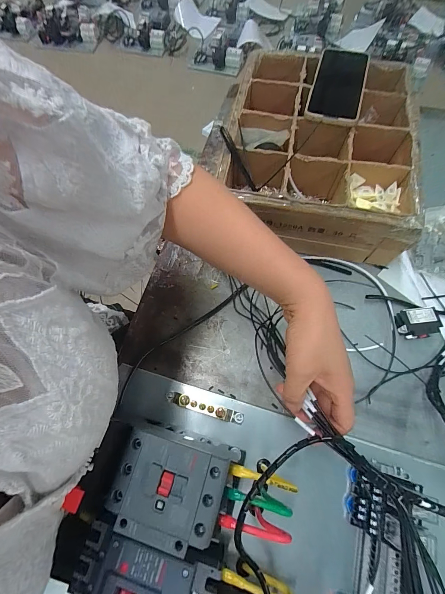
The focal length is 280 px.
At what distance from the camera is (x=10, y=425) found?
14.1 centimetres

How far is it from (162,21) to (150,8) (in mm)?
136

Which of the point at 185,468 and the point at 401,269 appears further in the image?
the point at 401,269

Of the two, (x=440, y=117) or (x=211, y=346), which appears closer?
(x=211, y=346)

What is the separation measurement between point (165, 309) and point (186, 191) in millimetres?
208

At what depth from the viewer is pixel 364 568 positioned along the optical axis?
0.888ft

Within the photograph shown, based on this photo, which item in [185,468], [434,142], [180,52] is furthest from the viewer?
[180,52]

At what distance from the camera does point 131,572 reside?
245 mm

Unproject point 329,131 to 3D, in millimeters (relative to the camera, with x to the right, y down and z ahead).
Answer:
(164, -254, 423)

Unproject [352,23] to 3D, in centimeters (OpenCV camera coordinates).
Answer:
(94.5, -198.4, 199.7)

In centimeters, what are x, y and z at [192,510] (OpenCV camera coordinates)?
(-2.5, 17.3, 22.3)

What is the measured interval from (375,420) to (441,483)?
8.7cm

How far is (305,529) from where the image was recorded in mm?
308

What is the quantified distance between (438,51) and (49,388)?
104.63 inches

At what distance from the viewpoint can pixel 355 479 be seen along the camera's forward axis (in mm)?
311

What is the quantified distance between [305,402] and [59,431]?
220mm

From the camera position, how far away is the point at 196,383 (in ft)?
1.25

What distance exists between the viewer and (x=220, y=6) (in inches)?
75.36

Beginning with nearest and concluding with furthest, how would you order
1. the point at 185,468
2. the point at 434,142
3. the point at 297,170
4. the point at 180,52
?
the point at 185,468 < the point at 297,170 < the point at 434,142 < the point at 180,52

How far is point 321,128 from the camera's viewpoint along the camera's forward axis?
423 mm

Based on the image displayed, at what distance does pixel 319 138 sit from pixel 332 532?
0.53 m

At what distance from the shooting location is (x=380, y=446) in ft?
1.10

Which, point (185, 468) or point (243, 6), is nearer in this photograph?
point (185, 468)
